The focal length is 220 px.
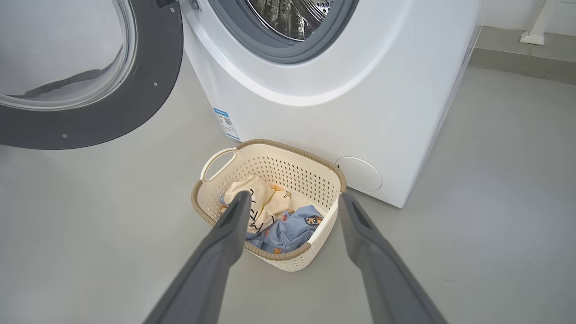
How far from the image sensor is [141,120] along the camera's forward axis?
48.0 cm

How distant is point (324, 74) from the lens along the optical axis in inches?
14.52

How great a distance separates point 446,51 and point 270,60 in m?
0.287

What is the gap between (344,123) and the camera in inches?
15.46

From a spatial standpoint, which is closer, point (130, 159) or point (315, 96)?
point (315, 96)

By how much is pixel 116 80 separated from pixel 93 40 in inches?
2.85

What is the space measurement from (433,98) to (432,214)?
0.289m

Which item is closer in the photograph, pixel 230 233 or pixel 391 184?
pixel 230 233

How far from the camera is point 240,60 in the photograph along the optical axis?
471 millimetres

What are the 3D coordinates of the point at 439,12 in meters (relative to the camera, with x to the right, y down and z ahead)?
(0.152, -0.148, 0.212)

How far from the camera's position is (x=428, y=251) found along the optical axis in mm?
409

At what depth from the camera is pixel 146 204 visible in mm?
617

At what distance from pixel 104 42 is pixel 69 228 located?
1.762ft

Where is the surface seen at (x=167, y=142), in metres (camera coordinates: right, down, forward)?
(-0.433, -0.069, 0.809)

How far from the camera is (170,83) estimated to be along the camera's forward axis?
1.569 ft

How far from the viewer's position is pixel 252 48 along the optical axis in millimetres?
429

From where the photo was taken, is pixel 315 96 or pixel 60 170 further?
pixel 60 170

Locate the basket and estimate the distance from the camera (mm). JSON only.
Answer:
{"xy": [270, 150], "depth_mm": 528}
